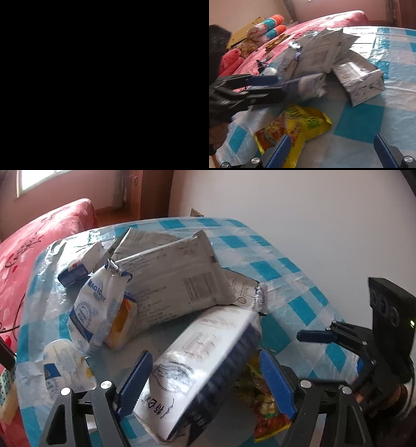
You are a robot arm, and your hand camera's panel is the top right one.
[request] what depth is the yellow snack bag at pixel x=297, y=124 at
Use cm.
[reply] 13.4 cm
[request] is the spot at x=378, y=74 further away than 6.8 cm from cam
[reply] yes
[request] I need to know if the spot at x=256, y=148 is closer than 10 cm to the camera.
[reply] no
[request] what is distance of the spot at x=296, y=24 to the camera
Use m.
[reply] 2.723 m
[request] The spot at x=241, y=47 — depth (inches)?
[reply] 70.0 in
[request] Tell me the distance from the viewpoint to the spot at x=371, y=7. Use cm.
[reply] 191.3 cm
